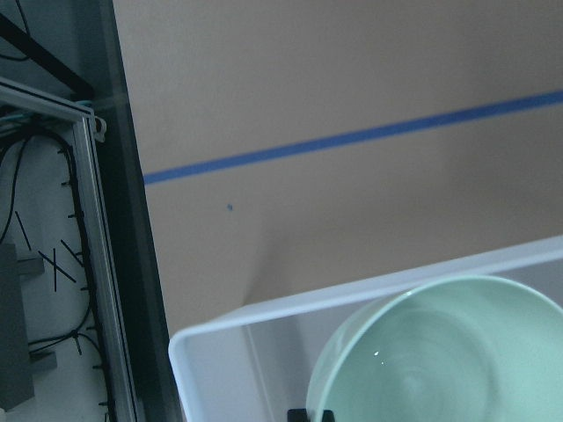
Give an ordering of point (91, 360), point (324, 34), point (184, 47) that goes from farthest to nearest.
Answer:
point (91, 360), point (184, 47), point (324, 34)

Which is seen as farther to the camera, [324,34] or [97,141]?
[97,141]

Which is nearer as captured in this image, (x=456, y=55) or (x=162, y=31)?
(x=456, y=55)

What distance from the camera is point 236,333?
353 mm

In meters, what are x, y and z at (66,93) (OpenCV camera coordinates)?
(-0.693, -0.386, 1.313)

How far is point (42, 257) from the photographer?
4.076 feet

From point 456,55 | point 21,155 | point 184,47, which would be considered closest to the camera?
point 456,55

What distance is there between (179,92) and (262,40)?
87mm

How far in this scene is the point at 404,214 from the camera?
0.326 m

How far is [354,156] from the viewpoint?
0.335m

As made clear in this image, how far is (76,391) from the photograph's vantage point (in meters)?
1.187

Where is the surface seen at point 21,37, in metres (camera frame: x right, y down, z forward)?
(-0.696, -0.471, 1.087)

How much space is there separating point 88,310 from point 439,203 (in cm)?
113.7

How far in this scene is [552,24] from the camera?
0.990 feet

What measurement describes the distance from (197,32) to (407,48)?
18.2 centimetres

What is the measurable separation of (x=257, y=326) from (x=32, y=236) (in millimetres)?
1172

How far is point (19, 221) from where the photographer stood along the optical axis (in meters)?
1.263

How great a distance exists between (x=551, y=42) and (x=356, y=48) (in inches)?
5.63

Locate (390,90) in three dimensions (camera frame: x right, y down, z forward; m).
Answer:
(0.087, -0.098, 0.328)

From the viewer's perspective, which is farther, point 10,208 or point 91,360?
point 10,208

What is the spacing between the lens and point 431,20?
0.321 meters

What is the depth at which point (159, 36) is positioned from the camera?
0.372 metres

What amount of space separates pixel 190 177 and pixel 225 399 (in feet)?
0.648
